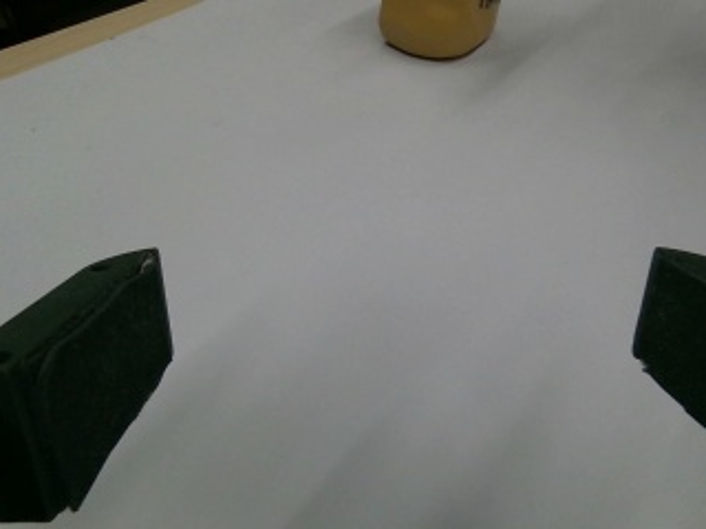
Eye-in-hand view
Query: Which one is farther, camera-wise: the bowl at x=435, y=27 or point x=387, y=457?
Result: bowl at x=435, y=27
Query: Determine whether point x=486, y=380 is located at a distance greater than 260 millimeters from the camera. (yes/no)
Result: No.
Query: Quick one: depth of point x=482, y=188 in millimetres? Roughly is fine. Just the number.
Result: 215
